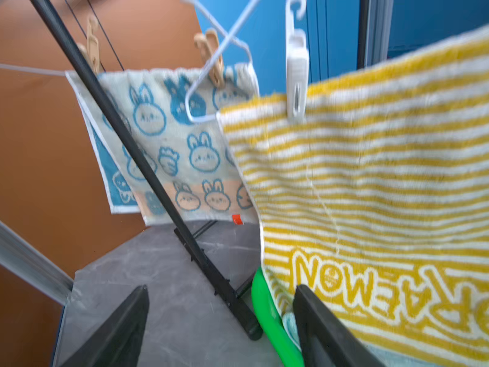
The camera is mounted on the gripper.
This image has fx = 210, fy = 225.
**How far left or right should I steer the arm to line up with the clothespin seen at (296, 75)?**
Right by 5.2 centimeters.

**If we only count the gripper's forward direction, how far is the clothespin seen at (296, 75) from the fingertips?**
Approx. 9.8 centimeters.

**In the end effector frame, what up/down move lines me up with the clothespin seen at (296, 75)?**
Up by 8.4 centimeters.

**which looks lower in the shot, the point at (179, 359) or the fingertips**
The point at (179, 359).

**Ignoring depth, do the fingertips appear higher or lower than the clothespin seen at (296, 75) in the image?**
Lower.

